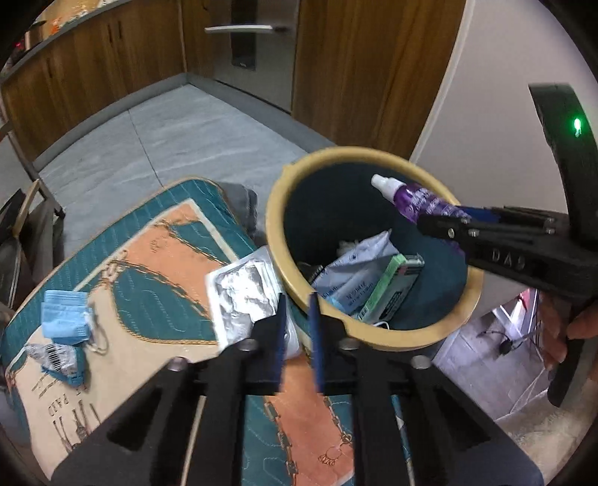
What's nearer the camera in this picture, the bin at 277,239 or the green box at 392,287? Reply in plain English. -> Checking the bin at 277,239 against the green box at 392,287, the one with less depth is the bin.
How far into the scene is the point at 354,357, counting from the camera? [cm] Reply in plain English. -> Seen from the camera, the point at 354,357 lies at a depth of 7.1 cm.
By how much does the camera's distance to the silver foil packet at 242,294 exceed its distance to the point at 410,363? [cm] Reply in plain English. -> The extra depth of the silver foil packet at 242,294 over the point at 410,363 is 11.8 cm.
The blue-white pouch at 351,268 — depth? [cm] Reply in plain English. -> The blue-white pouch at 351,268 appears at a camera distance of 31.5 cm.
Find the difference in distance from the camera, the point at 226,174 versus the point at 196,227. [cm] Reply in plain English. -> The depth of the point at 226,174 exceeds that of the point at 196,227 by 39.7 cm.
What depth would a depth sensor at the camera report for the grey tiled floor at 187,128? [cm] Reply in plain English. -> From the lens, the grey tiled floor at 187,128 is about 78.5 cm away.
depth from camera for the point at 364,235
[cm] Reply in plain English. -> Measured from the camera, the point at 364,235 is 40.6 cm away.
